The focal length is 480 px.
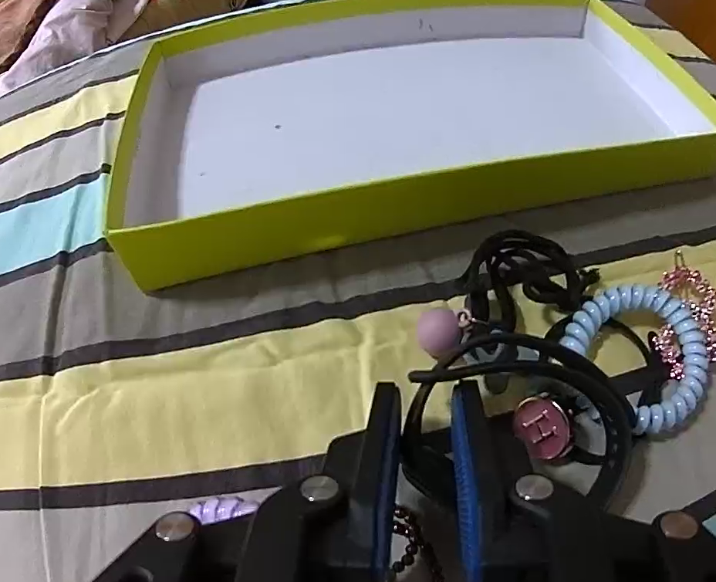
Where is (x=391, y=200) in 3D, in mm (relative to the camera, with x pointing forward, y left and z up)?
(159, -11, 31)

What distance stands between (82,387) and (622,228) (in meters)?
0.22

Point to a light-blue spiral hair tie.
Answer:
(655, 353)

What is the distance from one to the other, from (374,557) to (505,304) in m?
0.10

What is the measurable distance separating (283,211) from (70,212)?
0.13 meters

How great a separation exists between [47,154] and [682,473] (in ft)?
1.11

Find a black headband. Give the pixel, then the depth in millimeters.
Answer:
[619,424], 120 millimeters

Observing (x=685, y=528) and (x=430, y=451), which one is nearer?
(x=685, y=528)

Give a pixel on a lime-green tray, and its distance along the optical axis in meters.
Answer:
[400, 214], 0.167 meters

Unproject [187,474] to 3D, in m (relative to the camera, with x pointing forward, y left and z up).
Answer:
(0.134, 0.055, -0.057)

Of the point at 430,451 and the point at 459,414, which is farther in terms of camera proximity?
the point at 430,451

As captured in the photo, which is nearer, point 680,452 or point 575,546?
point 575,546

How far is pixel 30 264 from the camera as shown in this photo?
18.5 centimetres

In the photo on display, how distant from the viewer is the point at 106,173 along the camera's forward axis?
0.21 metres

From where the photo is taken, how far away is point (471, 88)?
0.23m

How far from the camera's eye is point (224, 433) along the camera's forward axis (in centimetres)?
14.1

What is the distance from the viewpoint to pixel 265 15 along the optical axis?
23.0cm

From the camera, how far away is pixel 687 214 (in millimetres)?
178

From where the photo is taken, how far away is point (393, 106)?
0.22 metres

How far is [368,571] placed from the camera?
0.07 meters

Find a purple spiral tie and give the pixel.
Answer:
(223, 511)
